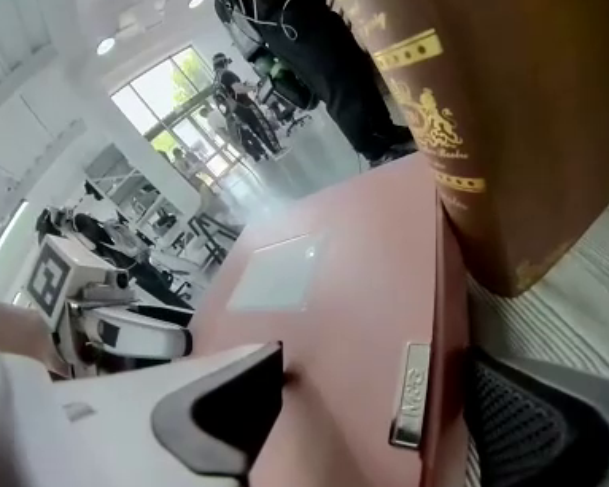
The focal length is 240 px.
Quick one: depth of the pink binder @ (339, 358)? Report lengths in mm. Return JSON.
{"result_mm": 105}
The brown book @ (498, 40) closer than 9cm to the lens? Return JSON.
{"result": true}
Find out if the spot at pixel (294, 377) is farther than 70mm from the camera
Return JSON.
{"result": true}
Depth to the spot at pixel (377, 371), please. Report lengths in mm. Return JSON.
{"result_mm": 92}
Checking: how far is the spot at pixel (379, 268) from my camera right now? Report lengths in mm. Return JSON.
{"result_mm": 115}
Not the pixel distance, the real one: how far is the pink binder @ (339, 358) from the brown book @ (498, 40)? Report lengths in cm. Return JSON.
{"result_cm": 13.0}
